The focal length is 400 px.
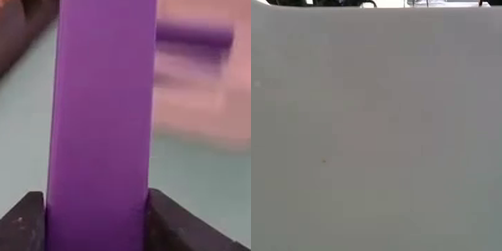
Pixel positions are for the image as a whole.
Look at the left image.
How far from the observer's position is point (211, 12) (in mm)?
458

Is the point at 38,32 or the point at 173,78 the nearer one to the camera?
the point at 173,78

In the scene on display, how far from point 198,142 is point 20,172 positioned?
151 millimetres

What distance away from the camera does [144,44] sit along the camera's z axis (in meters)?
0.095

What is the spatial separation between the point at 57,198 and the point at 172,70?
23.0 centimetres

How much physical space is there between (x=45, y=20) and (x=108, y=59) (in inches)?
15.03

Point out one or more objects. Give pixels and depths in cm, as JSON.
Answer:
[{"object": "flat purple rectangular block", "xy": [101, 118], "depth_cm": 9.0}]

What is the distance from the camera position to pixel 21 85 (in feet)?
1.303

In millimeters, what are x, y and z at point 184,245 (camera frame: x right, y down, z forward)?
(10, 22, 76)

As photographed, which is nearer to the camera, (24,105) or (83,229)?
(83,229)

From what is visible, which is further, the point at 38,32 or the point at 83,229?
the point at 38,32

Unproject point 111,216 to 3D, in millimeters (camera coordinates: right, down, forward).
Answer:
(-3, 20, 88)

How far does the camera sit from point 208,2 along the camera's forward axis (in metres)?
0.455

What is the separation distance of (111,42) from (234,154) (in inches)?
10.56

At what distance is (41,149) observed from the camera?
1.131ft

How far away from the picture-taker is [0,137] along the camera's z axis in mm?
354

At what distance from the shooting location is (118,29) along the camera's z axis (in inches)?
3.69

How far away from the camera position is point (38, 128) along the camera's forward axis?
36.1 centimetres
